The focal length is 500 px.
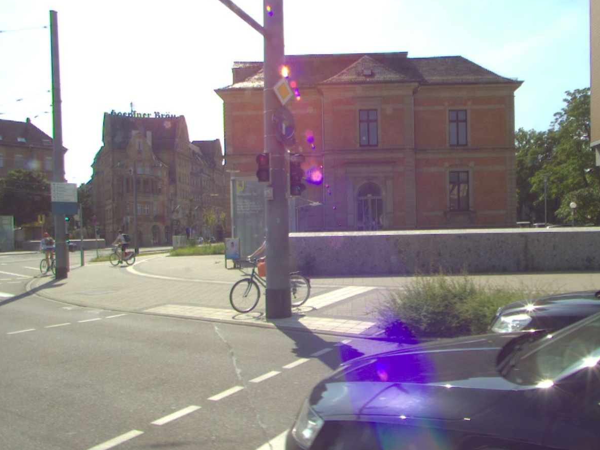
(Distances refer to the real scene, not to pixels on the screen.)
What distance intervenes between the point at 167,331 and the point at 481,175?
2886 cm

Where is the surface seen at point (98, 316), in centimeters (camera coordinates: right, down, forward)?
(-425, 189, 1101)

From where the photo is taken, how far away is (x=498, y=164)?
109 ft

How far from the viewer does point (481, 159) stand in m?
33.3

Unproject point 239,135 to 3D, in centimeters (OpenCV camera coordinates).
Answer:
(-403, -595, 3521)

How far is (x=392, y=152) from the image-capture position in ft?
109

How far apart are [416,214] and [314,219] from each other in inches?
276

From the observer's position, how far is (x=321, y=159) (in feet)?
113

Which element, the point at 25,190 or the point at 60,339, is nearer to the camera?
the point at 60,339

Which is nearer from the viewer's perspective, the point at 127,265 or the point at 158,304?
the point at 158,304

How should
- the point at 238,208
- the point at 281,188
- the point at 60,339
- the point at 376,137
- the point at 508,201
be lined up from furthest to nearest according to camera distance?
the point at 376,137 → the point at 508,201 → the point at 238,208 → the point at 281,188 → the point at 60,339

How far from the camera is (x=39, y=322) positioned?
408 inches

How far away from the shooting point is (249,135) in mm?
35090

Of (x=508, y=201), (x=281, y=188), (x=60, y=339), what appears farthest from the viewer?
(x=508, y=201)

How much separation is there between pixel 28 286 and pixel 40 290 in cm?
200

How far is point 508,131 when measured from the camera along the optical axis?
109ft

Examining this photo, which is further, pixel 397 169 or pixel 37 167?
pixel 37 167

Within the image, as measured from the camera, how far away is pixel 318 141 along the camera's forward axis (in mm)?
34566

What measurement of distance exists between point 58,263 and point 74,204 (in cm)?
242

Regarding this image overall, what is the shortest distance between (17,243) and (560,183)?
2985 inches

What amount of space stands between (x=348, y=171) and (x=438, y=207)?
6639 mm

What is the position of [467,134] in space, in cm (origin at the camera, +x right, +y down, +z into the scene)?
(1155, -599, 3348)

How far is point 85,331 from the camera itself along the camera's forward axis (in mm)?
9251
